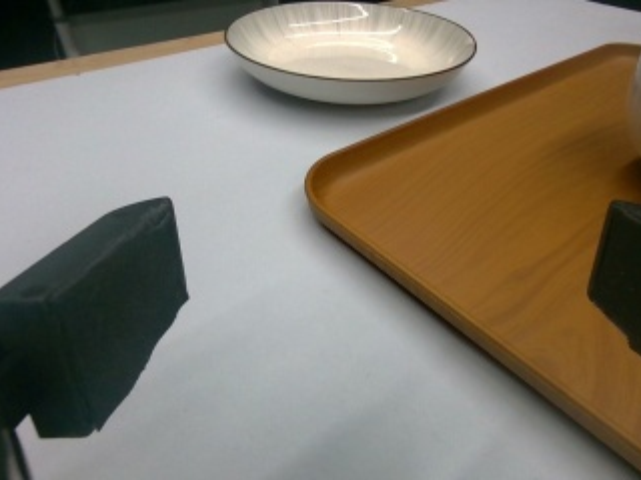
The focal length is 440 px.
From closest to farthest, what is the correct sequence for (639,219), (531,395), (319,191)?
1. (639,219)
2. (531,395)
3. (319,191)

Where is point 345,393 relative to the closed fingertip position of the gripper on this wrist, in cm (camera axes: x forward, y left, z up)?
(2.7, 0.6, -5.2)

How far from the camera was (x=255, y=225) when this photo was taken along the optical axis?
7.76 inches

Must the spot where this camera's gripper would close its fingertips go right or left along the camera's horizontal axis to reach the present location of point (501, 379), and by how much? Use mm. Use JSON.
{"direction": "right", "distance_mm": 45}

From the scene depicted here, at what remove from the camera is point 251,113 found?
0.285 meters

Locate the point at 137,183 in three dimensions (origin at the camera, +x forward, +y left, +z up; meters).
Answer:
(0.220, 0.089, 0.028)

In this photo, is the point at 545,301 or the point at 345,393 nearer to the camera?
the point at 345,393

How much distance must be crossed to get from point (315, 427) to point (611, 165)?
0.220 meters

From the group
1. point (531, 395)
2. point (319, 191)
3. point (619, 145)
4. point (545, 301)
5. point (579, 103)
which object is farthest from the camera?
point (579, 103)

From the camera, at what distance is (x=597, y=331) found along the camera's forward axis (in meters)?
0.147

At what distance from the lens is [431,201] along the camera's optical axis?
0.207m

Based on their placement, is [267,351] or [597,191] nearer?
[267,351]

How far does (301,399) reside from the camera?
13.2cm

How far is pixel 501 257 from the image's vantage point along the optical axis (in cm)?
17.7

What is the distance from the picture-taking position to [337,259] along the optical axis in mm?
180

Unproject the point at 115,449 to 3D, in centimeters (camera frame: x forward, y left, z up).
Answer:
(12.1, 5.5, -5.6)

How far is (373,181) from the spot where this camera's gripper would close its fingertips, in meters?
0.116

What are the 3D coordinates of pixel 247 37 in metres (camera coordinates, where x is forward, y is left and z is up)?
(0.337, 0.055, 0.156)

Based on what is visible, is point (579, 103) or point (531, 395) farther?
point (579, 103)

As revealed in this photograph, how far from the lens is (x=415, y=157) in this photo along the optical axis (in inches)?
9.39

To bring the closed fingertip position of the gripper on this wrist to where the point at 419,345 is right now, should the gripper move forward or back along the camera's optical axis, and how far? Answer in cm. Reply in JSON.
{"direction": "forward", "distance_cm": 4.0}

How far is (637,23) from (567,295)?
1.660ft

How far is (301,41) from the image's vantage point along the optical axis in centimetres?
36.5

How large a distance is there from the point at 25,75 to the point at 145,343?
389 mm

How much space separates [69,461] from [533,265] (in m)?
0.170

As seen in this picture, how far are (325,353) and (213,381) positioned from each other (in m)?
0.036

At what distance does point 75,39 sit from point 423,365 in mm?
1690
